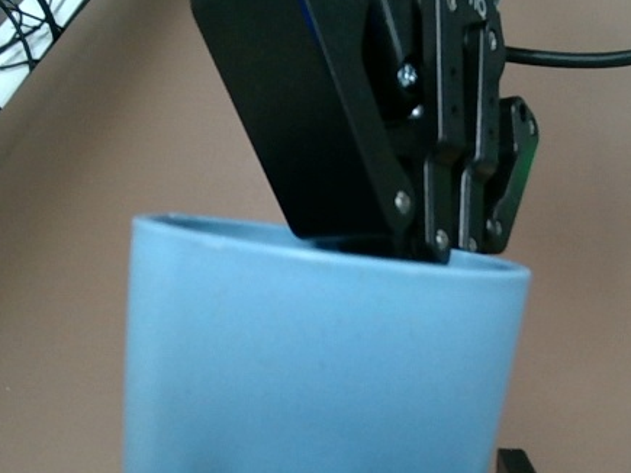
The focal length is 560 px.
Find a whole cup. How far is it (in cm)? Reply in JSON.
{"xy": [315, 388], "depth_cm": 9.5}
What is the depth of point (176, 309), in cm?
9.3
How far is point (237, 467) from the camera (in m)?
0.096
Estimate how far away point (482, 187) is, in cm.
16.3
